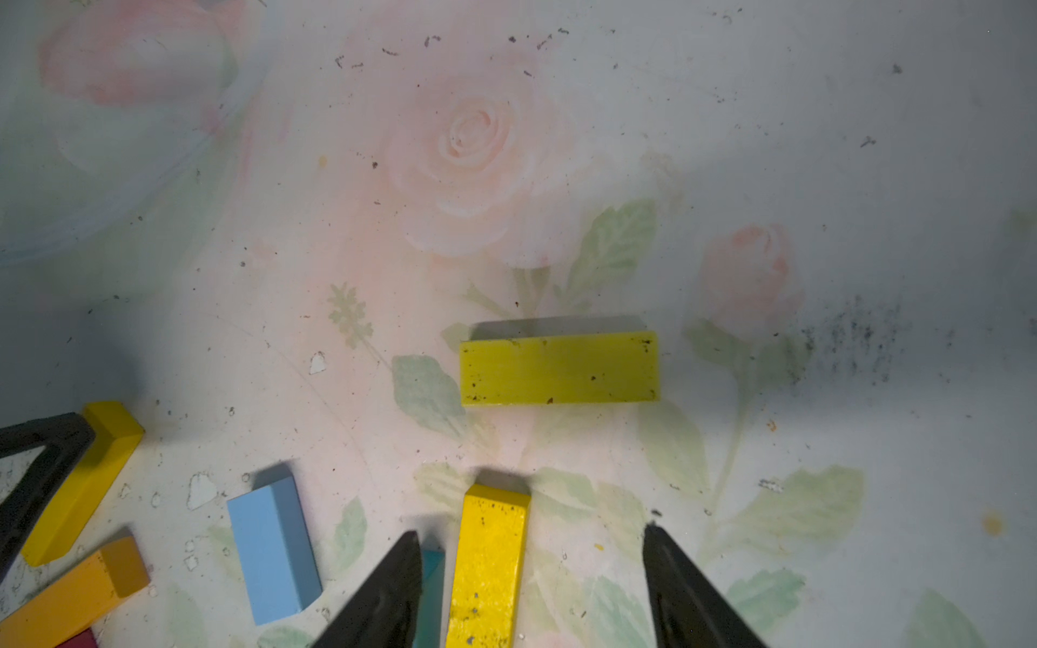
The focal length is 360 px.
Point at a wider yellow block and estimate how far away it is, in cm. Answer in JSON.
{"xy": [603, 368], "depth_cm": 16.1}
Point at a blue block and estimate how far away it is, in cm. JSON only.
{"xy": [275, 552], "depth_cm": 18.4}
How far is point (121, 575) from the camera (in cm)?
20.4
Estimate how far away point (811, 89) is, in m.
0.164
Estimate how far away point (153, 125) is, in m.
0.231
